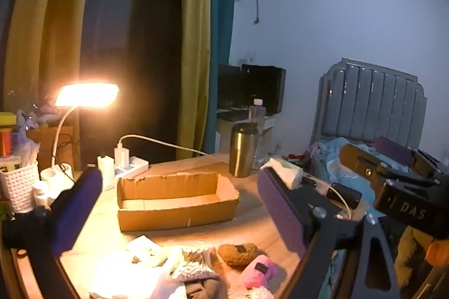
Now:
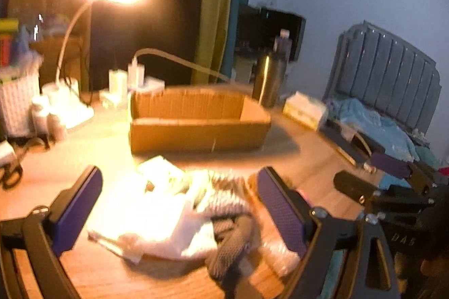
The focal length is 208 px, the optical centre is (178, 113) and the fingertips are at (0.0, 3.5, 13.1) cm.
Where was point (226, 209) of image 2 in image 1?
[196, 275]
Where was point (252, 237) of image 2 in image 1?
[216, 295]
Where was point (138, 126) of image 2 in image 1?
[123, 212]
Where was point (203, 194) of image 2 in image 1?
[177, 265]
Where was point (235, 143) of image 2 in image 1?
[208, 218]
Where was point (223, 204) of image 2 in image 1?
[193, 272]
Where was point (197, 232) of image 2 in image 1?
[173, 292]
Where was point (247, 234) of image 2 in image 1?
[211, 293]
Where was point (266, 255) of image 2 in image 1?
out of view
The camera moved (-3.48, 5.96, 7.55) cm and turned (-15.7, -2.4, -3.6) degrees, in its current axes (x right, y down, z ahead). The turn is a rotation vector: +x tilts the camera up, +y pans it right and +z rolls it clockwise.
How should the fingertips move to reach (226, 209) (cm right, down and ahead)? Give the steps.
Match in image 1: (196, 275)
Lens distortion: too large to triangulate
Depth by eye ~ 23.4 cm
Right of the camera ~ 6.1 cm
Down from the camera ~ 12.1 cm
From the fingertips = (right, down, depth) - fingertips = (6.1, 12.1, 23.4) - (0.0, 3.5, 13.1) = (6.1, 8.6, 10.3) cm
Between the fingers? no
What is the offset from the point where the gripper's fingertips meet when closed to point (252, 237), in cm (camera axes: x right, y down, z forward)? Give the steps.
Match in image 1: (216, 295)
Lens distortion: too large to triangulate
Depth by eye ~ 20.3 cm
Right of the camera ~ 8.8 cm
Down from the camera ~ 14.8 cm
From the fingertips = (right, down, depth) - fingertips = (8.8, 14.8, 20.3) - (0.0, 3.5, 13.1) = (8.8, 11.3, 7.2) cm
Between the fingers? no
